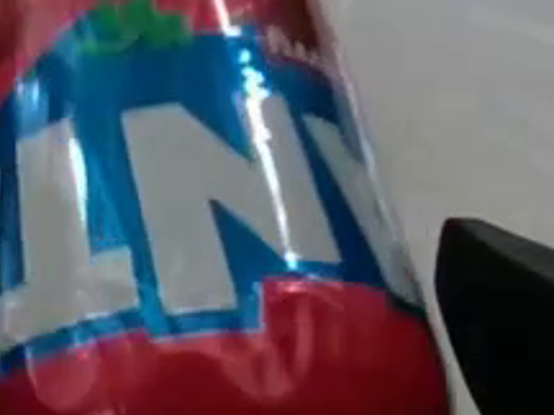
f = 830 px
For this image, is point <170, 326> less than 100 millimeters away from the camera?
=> Yes
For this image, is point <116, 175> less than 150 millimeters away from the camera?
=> Yes
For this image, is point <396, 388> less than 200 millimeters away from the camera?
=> Yes
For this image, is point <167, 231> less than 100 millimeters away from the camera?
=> Yes
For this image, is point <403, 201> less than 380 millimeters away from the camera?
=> Yes
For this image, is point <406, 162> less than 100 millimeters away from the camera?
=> No
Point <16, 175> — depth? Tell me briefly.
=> It's roughly 88 millimeters from the lens.
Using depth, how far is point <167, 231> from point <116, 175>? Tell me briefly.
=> About 9 millimeters apart.
